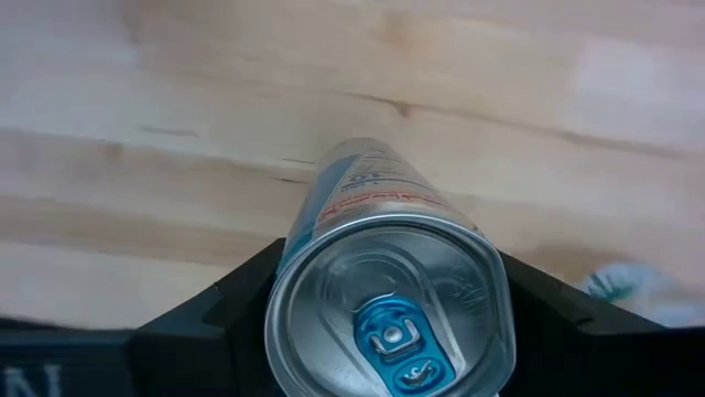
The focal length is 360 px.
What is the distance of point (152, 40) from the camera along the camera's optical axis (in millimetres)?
198

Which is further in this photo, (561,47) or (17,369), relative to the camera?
(561,47)

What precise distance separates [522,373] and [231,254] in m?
0.196

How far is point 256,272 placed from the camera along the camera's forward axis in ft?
0.268

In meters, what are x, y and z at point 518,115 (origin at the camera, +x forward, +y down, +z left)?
(0.191, -0.045, -0.090)

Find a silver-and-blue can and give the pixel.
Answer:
(386, 320)

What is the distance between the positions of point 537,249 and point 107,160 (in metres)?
0.268

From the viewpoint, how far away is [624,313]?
63mm

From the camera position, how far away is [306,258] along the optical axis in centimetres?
7.1

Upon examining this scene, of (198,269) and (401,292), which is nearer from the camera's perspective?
(401,292)

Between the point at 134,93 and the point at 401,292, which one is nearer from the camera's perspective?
the point at 401,292

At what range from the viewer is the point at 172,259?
23.9 centimetres

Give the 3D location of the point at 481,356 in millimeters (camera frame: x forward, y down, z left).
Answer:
(78, 35, -29)

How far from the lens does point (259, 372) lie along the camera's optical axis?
74 millimetres

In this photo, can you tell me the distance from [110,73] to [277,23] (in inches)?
4.06

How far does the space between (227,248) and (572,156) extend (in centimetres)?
21.2

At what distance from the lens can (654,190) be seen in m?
0.196

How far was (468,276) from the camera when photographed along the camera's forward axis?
7.7 cm
